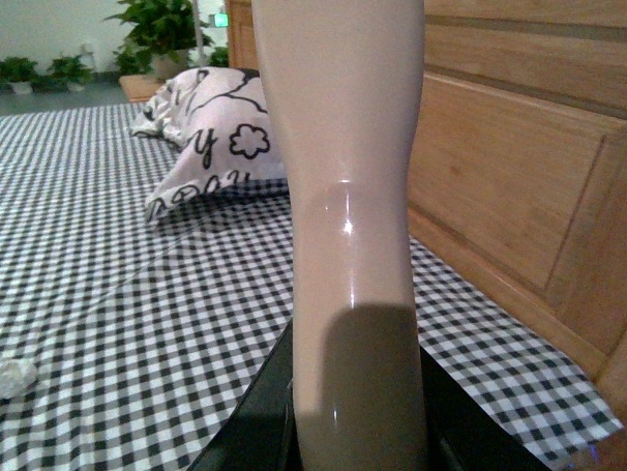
Check: the beige brush handle seen at (x=342, y=171) nearer than 4 centimetres to camera?
=> no
Check: the spot at pixel (x=517, y=15) nearer than 29 centimetres to camera?
=> no
Check: the spot at pixel (x=327, y=432) nearer than 20 centimetres to camera?
=> yes
Check: the spot at pixel (x=590, y=37) nearer than 90 centimetres to camera?
=> yes
Check: the spot at pixel (x=376, y=23) nearer than 20 centimetres to camera?
=> yes
